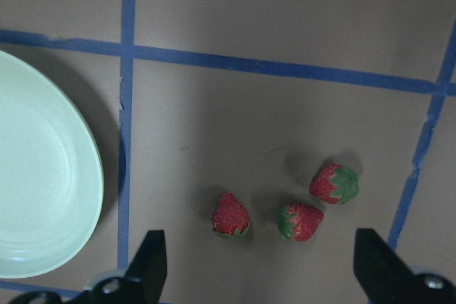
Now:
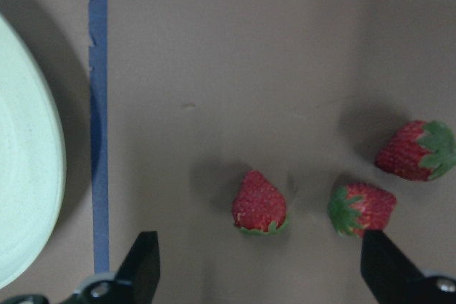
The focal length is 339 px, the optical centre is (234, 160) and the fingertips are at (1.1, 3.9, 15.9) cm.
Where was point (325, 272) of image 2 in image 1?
[277, 262]
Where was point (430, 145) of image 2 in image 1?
[337, 183]
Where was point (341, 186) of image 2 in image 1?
[285, 206]
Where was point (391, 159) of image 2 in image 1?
[316, 189]
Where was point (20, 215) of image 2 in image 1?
[69, 219]
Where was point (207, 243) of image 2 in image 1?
[196, 241]
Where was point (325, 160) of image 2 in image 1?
[276, 187]
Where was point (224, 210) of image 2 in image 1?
[207, 219]
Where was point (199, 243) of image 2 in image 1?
[190, 241]
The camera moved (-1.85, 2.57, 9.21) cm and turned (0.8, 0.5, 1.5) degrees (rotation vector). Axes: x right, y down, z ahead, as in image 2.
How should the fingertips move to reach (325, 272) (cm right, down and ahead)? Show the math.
In image 1: (277, 262)
Lens distortion: small
Corrected for the turn = (277, 262) rotated by (-0.8, -0.5, -1.5) degrees = (277, 266)
Shift in x = 277 - 325 = -48 px
Pixels from centre = 277 - 234 = 43 px
Depth = (focal length · move right - pixels from centre · move ahead) / shift = (339 · (-1.85) - 43 · 9.21) / (-48) = (-627.15 - 396.03) / (-48) = -1023.18 / (-48) = 21.3 cm
Right of the camera = (x - centre x) · depth / focal length = (325 - 234) · 21.3 / 339 = 5.7 cm
Down from the camera = (y - centre y) · depth / focal length = (272 - 160) · 21.3 / 339 = 7.0 cm
From the fingertips = (right, down, depth) - fingertips = (5.7, 7.0, 21.3) - (1.1, 3.9, 15.9) = (4.6, 3.1, 5.4) cm
If I closed now, would that point be between the fingertips? no
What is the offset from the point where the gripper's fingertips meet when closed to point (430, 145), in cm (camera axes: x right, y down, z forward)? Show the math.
In image 1: (337, 183)
Lens distortion: small
Corrected for the turn = (337, 183) rotated by (-0.8, -0.5, -1.5) degrees = (335, 185)
Shift in x = 335 - 430 = -95 px
Pixels from centre = 335 - 234 = 101 px
Depth = (focal length · move right - pixels from centre · move ahead) / shift = (339 · (-1.85) - 101 · 9.21) / (-95) = (-627.15 - 930.21) / (-95) = -1557.36 / (-95) = 16.4 cm
Right of the camera = (x - centre x) · depth / focal length = (430 - 234) · 16.4 / 339 = 9.5 cm
Down from the camera = (y - centre y) · depth / focal length = (145 - 160) · 16.4 / 339 = -0.7 cm
From the fingertips = (right, down, depth) - fingertips = (9.5, -0.7, 16.4) - (1.1, 3.9, 15.9) = (8.4, -4.6, 0.5) cm
If I closed now, would that point be between the fingertips? no
